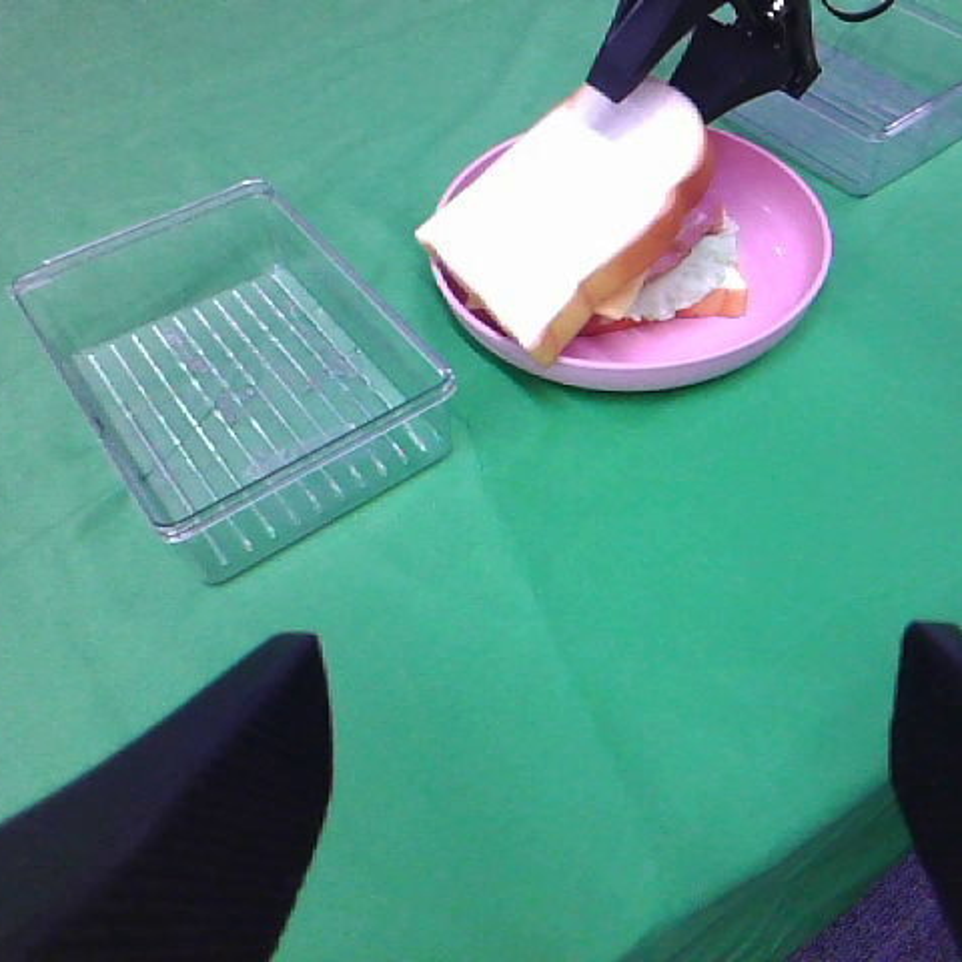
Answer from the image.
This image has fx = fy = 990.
Prompt: How far should you strafe to line up with the white bread slice at pixel (578, 209)?
Response: 0.8 centimetres left

Prompt: How far ahead along the tool axis is the white bread slice at pixel (578, 209) from the TCP?
Response: 36.5 centimetres

